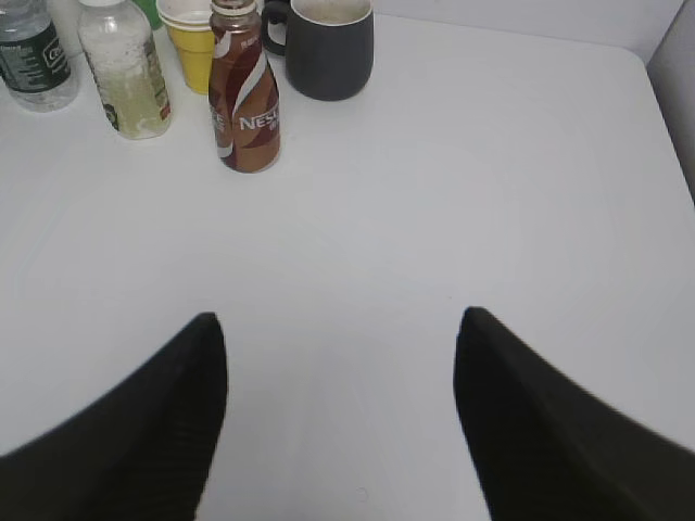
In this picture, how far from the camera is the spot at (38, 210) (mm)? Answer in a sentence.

The spot at (38, 210) appears at a camera distance of 432mm.

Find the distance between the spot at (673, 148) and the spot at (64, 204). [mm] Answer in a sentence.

From the spot at (673, 148) to the spot at (64, 204) it is 590mm.

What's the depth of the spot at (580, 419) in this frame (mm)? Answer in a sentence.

From where the picture was taken, the spot at (580, 419) is about 76mm away.

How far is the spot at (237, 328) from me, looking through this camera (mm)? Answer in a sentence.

The camera's distance to the spot at (237, 328) comes out to 380mm.

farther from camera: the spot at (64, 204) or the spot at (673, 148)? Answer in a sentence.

In this photo, of the spot at (64, 204) and the spot at (673, 148), the more distant one is the spot at (673, 148).

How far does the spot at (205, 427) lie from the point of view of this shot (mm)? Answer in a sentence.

The depth of the spot at (205, 427) is 105mm.

